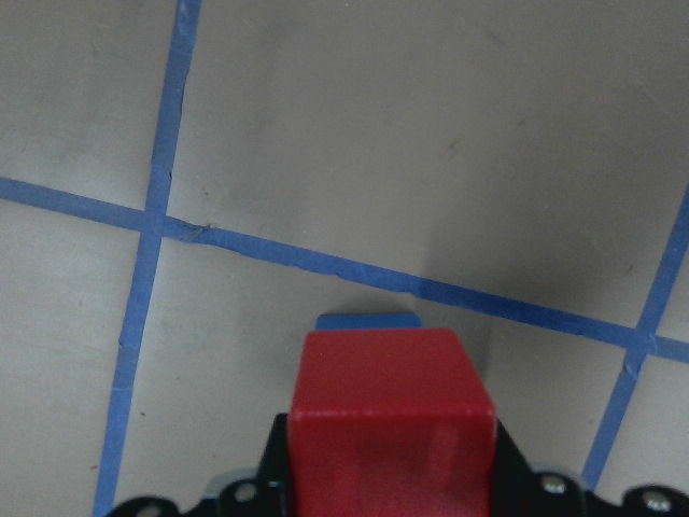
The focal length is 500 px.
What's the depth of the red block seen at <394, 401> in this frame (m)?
0.129 metres
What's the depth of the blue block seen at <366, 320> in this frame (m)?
0.232 metres
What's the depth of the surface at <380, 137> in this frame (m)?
0.222 metres
